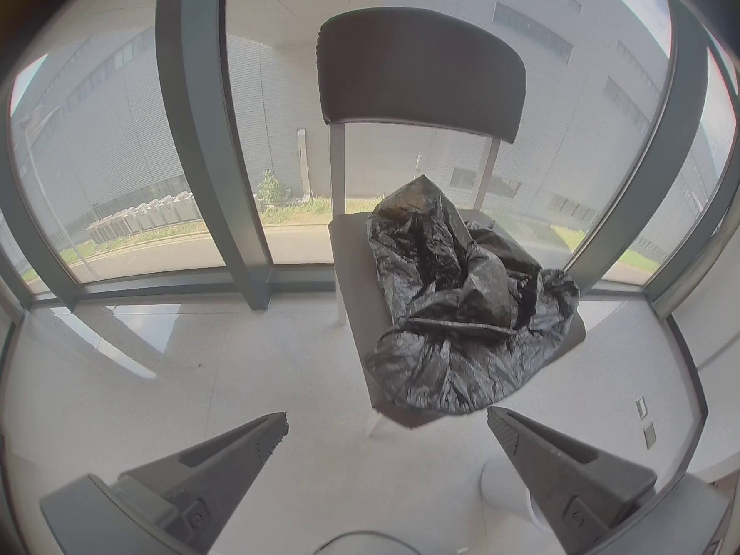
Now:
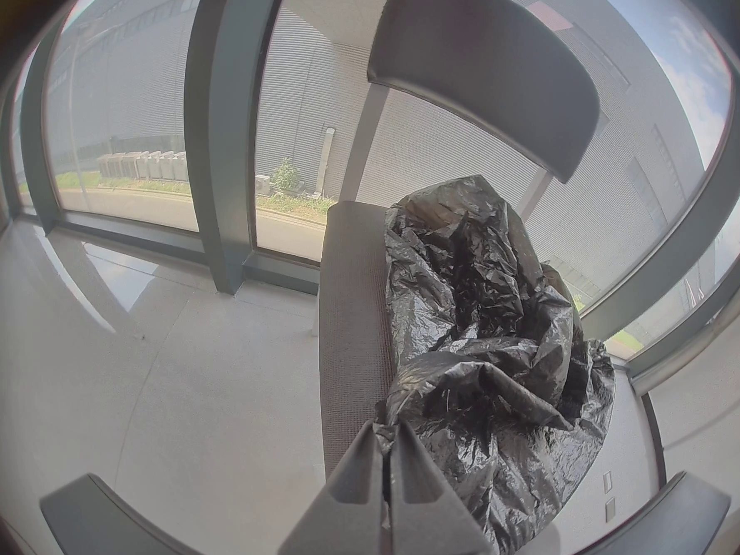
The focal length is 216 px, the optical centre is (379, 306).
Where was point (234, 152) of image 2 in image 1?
[235, 194]
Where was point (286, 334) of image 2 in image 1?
[319, 329]
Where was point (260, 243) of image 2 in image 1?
[275, 261]
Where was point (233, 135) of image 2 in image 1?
[231, 181]
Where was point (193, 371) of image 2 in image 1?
[250, 379]
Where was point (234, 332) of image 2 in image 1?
[276, 339]
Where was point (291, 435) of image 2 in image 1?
[343, 408]
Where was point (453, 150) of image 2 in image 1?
[415, 140]
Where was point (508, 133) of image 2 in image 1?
[447, 124]
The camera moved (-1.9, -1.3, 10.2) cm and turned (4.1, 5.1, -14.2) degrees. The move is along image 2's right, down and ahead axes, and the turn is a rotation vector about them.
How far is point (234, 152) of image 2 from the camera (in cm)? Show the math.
Same point in image 1: (235, 194)
Lens distortion: too large to triangulate
Estimated depth ≈ 35.1 cm
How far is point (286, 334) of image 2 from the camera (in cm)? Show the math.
Same point in image 1: (319, 329)
Lens distortion: small
Without the rotation = (319, 329) rotated by (-4.1, -5.1, 14.2) degrees = (291, 327)
Disparity in y = 327 - 334 = -7 px, too small to triangulate
Estimated depth ≈ 59.5 cm
